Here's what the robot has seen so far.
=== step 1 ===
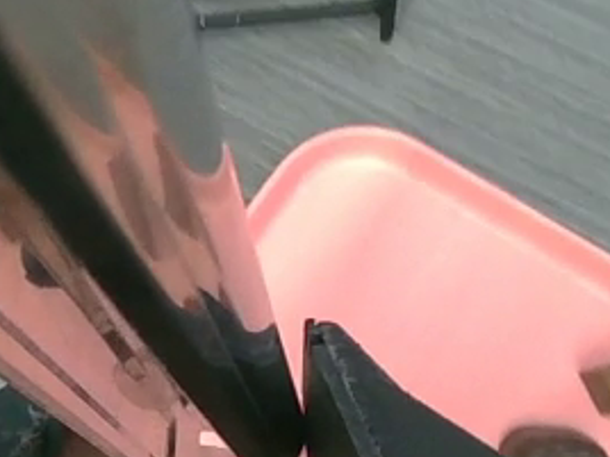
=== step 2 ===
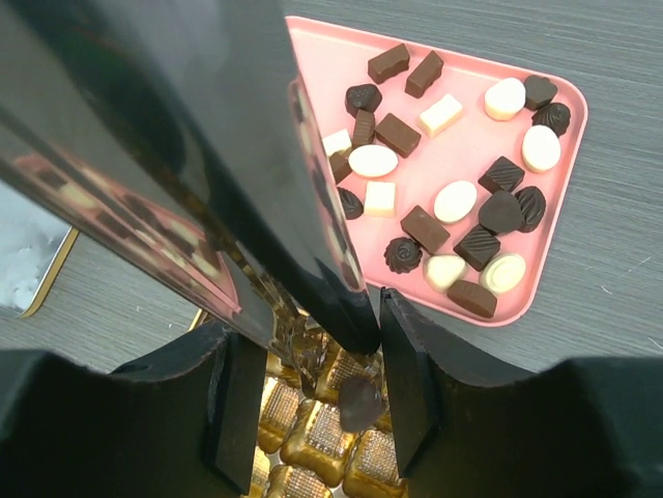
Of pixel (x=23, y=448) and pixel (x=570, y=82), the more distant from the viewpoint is pixel (x=570, y=82).
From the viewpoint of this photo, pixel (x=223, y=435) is 8.3 centimetres away.
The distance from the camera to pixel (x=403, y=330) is 10.1 centimetres.
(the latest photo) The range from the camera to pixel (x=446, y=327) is 30.6 centimetres.
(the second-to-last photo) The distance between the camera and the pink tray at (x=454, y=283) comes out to 30.0 centimetres.
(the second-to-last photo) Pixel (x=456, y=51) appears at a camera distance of 33.2 centimetres.
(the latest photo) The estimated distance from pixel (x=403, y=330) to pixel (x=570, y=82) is 35.0 centimetres.
